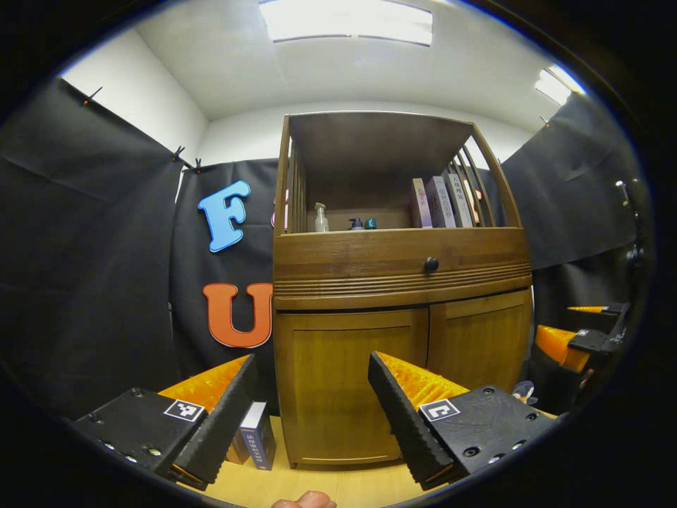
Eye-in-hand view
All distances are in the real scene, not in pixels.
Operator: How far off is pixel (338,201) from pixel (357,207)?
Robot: approximately 83mm
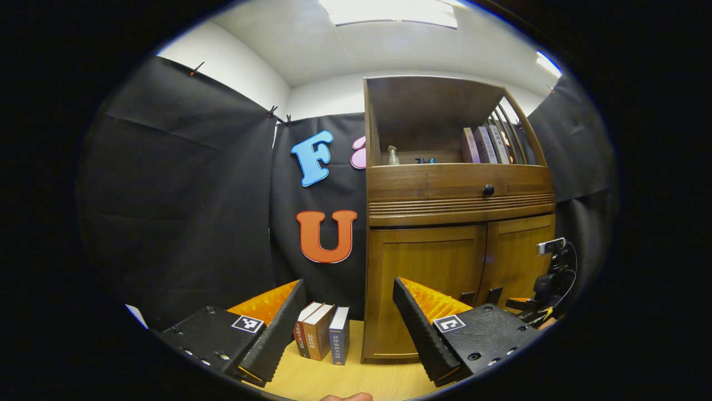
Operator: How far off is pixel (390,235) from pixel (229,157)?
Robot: approximately 819mm
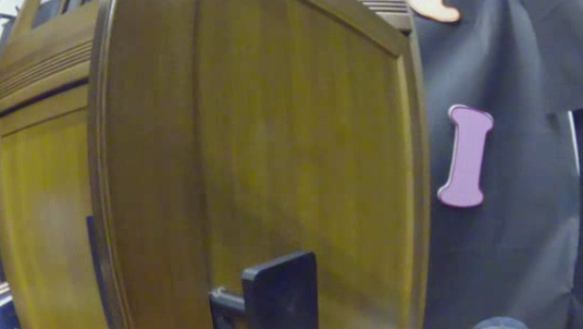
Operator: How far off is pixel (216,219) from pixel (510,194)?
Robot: approximately 938mm
